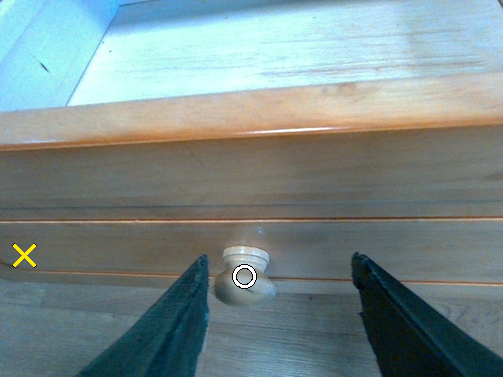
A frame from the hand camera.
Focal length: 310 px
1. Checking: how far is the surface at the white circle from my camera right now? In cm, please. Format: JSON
{"result_cm": 11.1}
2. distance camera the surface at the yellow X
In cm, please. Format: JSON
{"result_cm": 15.2}
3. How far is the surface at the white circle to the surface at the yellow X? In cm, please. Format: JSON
{"result_cm": 11.6}
